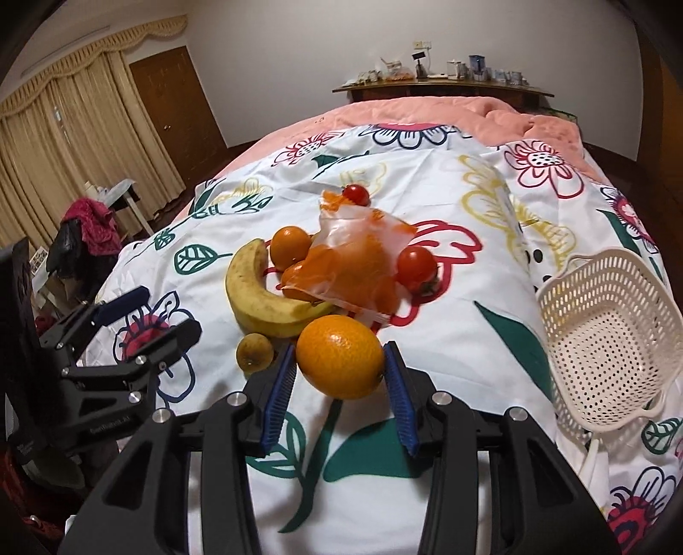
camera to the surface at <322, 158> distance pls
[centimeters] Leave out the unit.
49.6
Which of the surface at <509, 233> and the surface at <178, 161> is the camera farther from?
surface at <178, 161>
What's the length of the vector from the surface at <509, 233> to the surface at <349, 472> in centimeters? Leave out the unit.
22.2
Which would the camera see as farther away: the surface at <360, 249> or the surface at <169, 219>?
surface at <169, 219>
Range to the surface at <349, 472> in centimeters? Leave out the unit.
9.6
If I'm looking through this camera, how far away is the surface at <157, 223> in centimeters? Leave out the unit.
253.3
